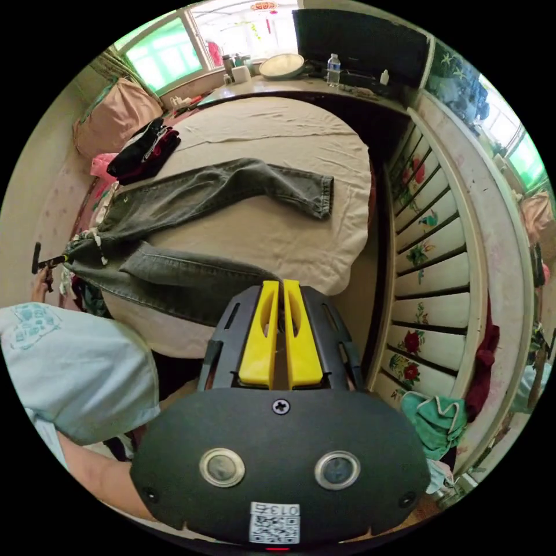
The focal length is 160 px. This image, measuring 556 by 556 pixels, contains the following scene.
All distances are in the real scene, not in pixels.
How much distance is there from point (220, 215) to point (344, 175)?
359 millimetres

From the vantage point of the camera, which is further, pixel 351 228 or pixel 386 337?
pixel 386 337

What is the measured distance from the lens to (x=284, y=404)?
1.82 inches

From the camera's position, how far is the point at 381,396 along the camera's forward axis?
1.761ft

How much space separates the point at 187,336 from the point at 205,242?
243 millimetres

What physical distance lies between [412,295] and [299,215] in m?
0.585

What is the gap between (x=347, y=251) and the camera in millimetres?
338

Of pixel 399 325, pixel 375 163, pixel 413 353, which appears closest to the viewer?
pixel 413 353

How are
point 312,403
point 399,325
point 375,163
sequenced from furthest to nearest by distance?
point 375,163 → point 399,325 → point 312,403

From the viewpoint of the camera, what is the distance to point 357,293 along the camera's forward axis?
3.337ft

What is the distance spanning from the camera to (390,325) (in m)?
0.676

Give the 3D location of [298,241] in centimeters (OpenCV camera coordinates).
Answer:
(4.4, -9.4, 35.5)

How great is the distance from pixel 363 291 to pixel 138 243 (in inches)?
47.64

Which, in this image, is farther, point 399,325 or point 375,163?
point 375,163

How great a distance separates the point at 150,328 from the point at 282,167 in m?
0.590

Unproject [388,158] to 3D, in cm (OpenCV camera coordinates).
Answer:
(76.0, -86.0, 77.3)

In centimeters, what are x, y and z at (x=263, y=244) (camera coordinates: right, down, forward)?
(-3.6, -8.8, 36.4)

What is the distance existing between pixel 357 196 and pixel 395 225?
62.8 centimetres

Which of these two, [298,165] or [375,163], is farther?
[375,163]

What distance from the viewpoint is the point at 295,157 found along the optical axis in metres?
0.399

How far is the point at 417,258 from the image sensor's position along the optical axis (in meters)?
0.536

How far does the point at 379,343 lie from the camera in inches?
29.13

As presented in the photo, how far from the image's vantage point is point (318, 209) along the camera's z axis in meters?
0.352
